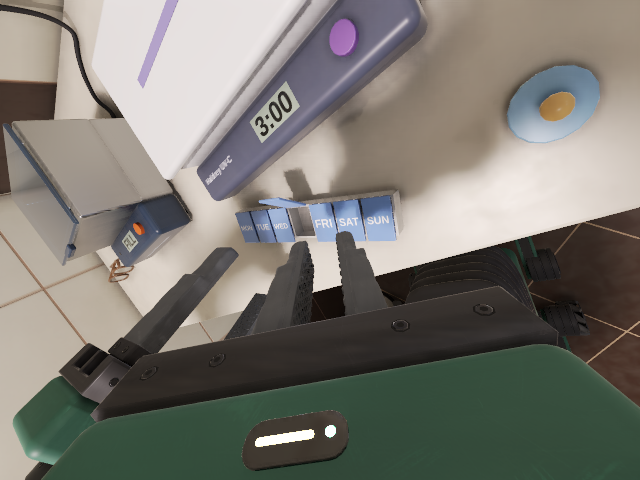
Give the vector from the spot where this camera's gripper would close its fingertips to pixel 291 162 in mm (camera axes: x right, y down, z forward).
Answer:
(-33, -89, 77)

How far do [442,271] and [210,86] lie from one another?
616mm

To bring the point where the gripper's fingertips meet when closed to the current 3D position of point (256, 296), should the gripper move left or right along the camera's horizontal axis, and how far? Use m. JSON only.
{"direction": "left", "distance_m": 0.072}

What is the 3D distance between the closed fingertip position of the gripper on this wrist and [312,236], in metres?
0.081

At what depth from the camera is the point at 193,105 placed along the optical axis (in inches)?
7.71

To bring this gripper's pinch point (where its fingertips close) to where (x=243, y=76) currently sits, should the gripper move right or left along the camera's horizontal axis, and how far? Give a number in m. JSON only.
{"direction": "left", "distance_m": 0.054}

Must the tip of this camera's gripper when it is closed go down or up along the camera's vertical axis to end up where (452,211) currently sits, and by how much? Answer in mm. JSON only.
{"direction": "up", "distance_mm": 31}

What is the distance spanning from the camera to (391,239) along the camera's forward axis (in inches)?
8.59

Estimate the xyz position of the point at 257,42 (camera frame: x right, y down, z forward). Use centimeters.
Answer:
(-3.7, -11.7, 15.0)

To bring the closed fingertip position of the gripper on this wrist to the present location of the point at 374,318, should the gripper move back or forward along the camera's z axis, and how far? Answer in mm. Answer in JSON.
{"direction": "back", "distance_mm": 115}

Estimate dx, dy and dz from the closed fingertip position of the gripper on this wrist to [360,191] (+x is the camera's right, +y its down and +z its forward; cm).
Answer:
(3.4, -5.4, 5.1)

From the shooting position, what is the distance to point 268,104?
202mm

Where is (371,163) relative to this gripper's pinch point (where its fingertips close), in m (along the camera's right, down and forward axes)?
(0.041, -0.075, 0.035)

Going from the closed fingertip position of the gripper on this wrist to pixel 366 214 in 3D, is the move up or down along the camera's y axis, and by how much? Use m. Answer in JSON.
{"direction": "up", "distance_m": 0.031}

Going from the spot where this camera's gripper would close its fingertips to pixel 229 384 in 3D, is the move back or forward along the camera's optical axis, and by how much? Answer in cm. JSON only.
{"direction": "back", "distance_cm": 12.5}

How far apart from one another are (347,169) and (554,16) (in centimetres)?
15.1

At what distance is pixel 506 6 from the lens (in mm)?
145

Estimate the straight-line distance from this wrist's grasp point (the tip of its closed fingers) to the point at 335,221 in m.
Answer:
0.063

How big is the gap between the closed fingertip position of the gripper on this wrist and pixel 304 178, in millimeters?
107

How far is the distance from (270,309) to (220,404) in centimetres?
5.2
